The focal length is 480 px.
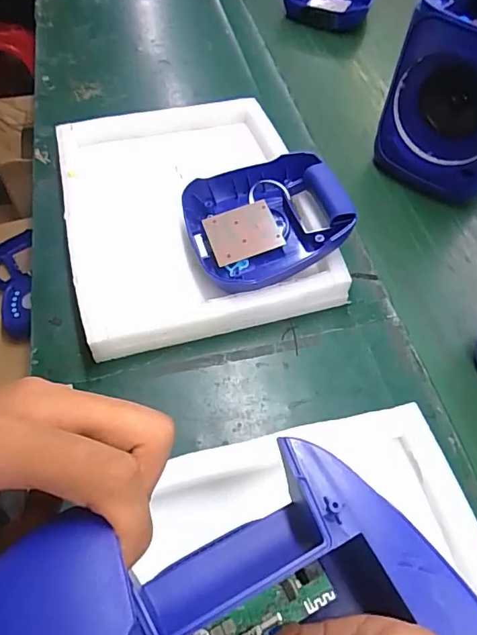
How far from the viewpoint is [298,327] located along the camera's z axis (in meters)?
0.533

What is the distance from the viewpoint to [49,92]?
2.513ft

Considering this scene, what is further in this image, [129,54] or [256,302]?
[129,54]

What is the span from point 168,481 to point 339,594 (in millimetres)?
200

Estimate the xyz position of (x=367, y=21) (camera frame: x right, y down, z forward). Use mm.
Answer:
(235, -540, 856)

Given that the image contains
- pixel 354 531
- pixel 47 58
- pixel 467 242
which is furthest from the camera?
pixel 47 58

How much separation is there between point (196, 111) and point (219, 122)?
36mm

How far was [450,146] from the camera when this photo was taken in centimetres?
62.1

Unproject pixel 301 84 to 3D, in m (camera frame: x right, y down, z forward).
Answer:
(0.127, -0.463, 0.936)

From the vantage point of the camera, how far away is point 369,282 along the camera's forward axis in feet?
1.865

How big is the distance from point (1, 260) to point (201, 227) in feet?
3.198

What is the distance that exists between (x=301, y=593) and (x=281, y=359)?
0.958 ft

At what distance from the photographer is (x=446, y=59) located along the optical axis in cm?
54.9

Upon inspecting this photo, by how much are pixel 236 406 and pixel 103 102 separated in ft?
1.791

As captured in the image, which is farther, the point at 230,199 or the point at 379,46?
the point at 379,46

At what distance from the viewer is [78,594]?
161 mm

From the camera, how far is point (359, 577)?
23.4 centimetres

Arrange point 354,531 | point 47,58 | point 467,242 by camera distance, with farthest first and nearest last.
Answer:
point 47,58 > point 467,242 > point 354,531

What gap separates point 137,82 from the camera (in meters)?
0.791

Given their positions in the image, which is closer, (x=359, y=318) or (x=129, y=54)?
(x=359, y=318)

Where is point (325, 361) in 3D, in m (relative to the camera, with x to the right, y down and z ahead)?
(0.093, 0.046, 0.511)

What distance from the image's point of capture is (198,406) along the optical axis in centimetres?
48.2

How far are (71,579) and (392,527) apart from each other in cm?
13.2
